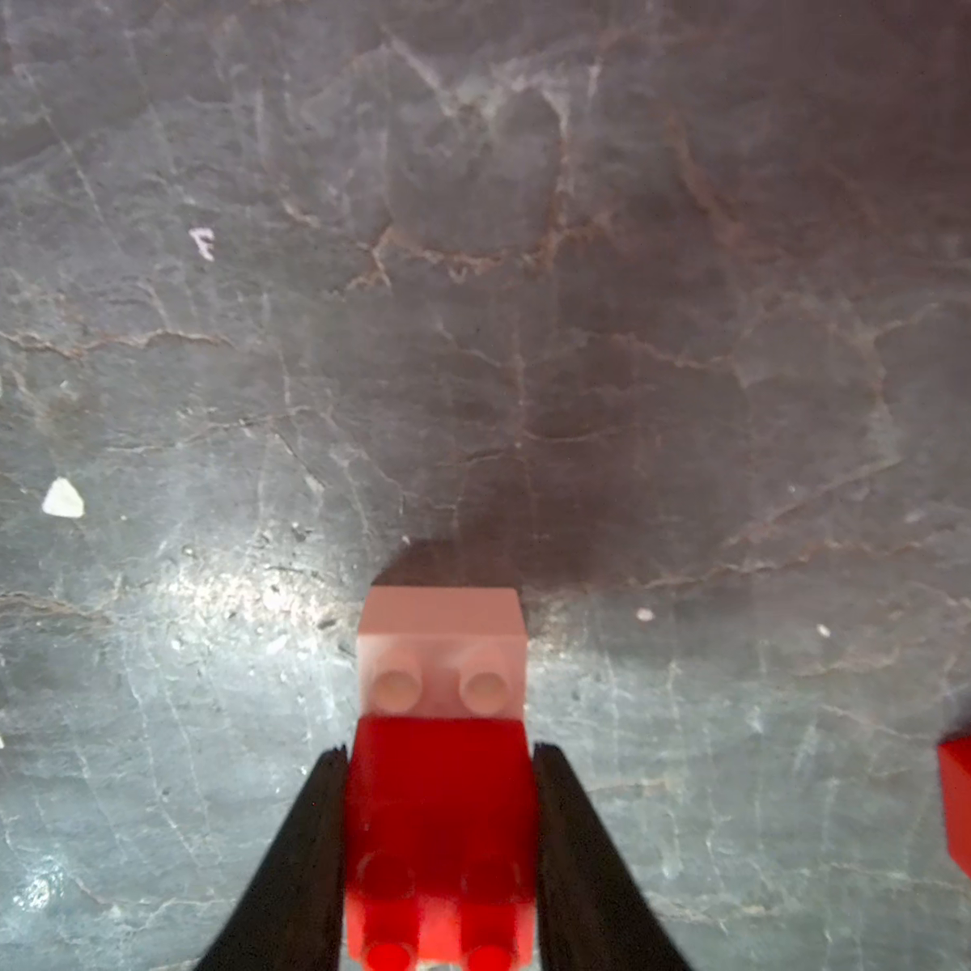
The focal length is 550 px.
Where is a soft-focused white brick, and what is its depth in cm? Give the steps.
Pixel: (442, 648)
Edge pixels: (356, 650), (526, 654)
Apparent size = √((526 − 356)² + (654 − 650)²) = 170 px
Real size ≈ 3.2 cm
Depth = focal length × real size ÷ apparent size = 550 × 3.2 ÷ 170 = 10.4 cm
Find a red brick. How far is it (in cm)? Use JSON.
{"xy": [442, 840], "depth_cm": 8.5}
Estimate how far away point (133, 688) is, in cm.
12.7
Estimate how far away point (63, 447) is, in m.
0.113
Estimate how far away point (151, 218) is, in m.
0.101
